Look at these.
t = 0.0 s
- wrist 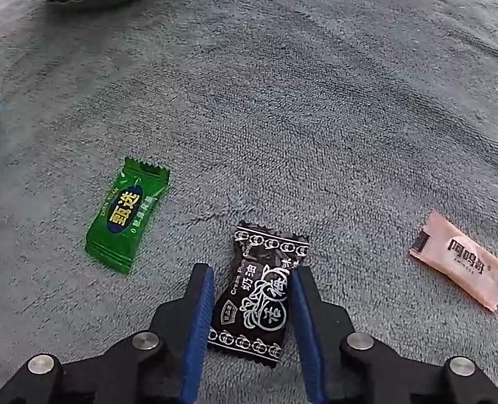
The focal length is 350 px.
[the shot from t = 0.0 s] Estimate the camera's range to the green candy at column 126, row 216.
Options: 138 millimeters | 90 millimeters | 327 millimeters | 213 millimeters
138 millimeters
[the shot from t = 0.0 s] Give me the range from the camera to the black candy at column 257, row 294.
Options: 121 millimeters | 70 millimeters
121 millimeters
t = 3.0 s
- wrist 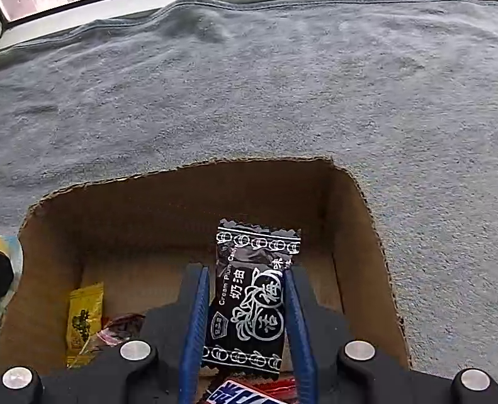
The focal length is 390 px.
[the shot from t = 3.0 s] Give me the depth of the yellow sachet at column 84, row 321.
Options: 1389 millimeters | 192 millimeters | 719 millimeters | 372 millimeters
192 millimeters
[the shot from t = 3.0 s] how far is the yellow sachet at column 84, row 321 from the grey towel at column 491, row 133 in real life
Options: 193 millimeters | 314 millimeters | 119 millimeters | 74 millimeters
314 millimeters
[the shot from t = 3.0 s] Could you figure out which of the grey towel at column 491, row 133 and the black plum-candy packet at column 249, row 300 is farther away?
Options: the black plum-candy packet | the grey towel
the grey towel
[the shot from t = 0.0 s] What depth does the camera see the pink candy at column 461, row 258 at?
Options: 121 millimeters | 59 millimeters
121 millimeters
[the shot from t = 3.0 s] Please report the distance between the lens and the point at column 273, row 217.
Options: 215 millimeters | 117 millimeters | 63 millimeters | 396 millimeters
215 millimeters
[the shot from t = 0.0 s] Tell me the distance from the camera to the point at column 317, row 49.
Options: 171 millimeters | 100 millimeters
171 millimeters
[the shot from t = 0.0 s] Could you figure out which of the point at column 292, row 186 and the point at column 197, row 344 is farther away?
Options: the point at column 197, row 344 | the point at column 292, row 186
the point at column 292, row 186
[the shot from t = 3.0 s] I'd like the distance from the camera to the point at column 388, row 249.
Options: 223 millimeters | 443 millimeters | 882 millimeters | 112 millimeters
223 millimeters
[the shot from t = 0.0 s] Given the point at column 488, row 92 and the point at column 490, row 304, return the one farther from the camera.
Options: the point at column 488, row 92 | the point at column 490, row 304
the point at column 488, row 92
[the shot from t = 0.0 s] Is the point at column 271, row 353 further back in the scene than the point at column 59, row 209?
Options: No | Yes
No
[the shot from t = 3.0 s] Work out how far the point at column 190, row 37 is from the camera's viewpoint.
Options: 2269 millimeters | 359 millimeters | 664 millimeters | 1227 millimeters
359 millimeters
